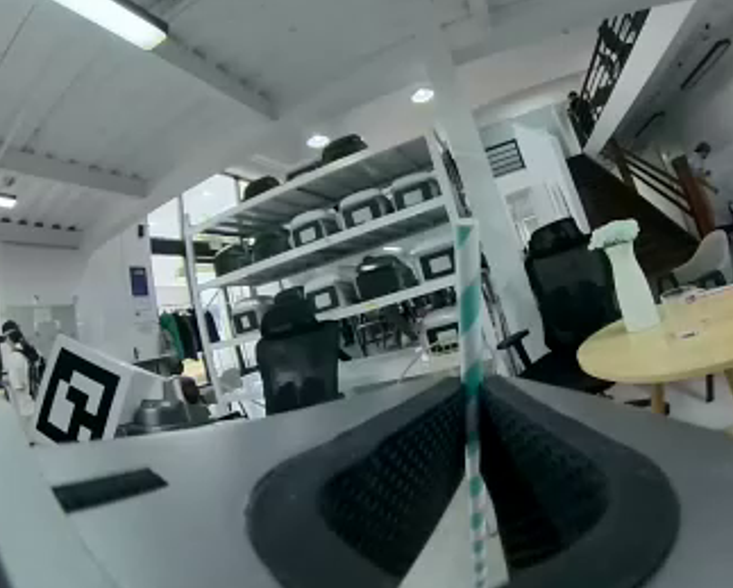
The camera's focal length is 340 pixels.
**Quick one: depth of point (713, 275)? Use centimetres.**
111.6 cm

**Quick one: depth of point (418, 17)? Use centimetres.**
200.4 cm

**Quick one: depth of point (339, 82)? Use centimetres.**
258.7 cm

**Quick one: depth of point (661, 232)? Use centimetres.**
345.0 cm

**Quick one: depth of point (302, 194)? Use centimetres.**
234.9 cm

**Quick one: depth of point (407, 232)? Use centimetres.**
245.0 cm

